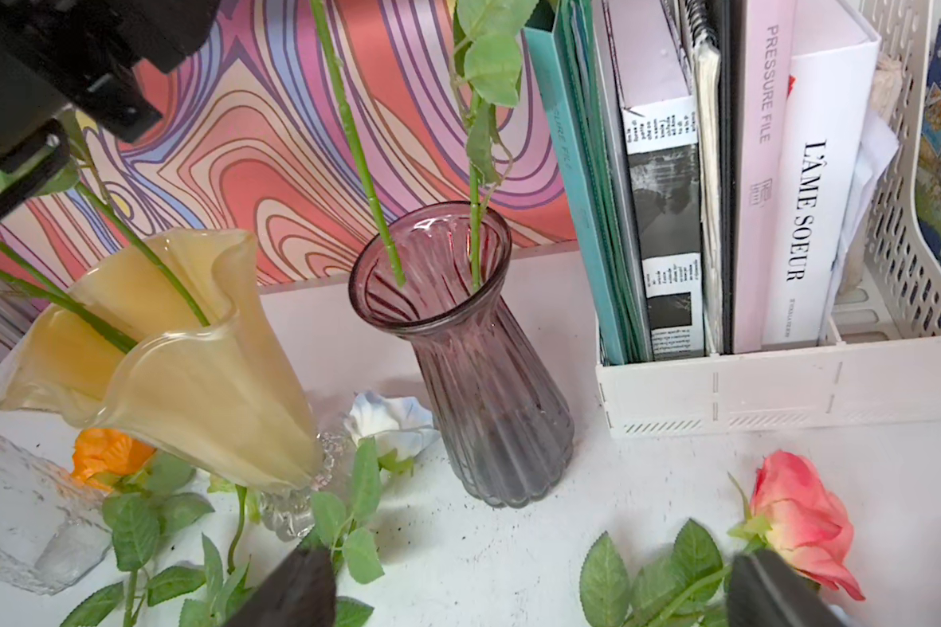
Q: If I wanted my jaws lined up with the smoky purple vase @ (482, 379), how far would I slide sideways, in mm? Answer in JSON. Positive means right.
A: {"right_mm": -40}
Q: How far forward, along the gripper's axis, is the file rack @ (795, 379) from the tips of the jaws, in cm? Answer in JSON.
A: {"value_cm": 25}
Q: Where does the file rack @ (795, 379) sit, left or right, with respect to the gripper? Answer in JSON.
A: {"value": "right"}
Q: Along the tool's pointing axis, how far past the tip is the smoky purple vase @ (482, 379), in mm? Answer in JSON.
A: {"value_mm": 216}
